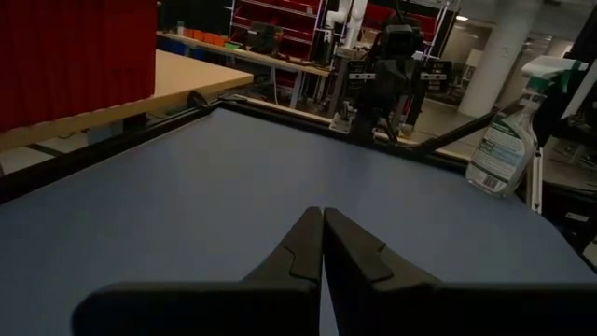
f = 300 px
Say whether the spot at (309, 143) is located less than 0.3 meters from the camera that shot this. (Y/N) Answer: N.
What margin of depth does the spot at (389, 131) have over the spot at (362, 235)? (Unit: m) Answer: About 0.654 meters.
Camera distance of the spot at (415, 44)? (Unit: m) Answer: About 0.533 meters.
